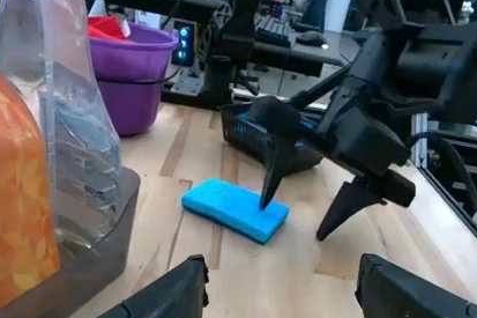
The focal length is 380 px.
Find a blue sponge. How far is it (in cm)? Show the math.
Pixel: (226, 202)
Opposite edges: (193, 187), (279, 227)
Size in the image = √((279 - 193)² + (227 - 187)²) = 95 px
Real size ≈ 10.7 cm
Distance = focal length × real size / size in the image = 380 × 10.7 / 95 = 42.8 cm
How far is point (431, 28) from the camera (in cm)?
30.6
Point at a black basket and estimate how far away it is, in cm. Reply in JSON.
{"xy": [246, 137], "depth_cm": 53.8}
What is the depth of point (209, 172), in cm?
49.2
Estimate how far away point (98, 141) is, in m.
0.249
